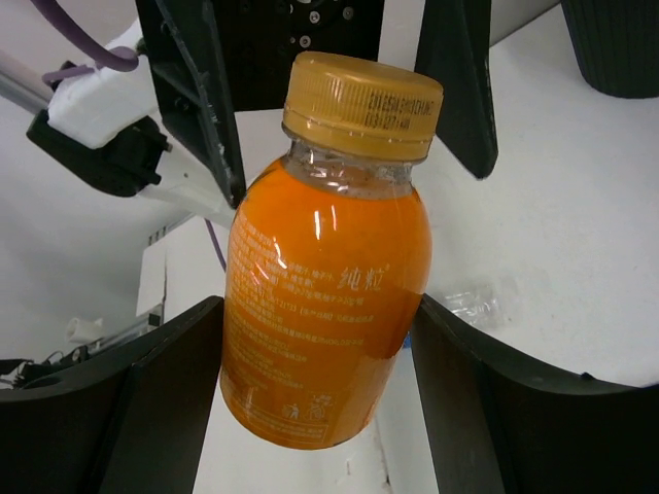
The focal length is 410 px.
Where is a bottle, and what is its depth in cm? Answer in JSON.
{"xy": [331, 246], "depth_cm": 9.7}
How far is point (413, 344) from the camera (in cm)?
14.3
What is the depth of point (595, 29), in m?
0.463
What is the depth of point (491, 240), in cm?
56.8
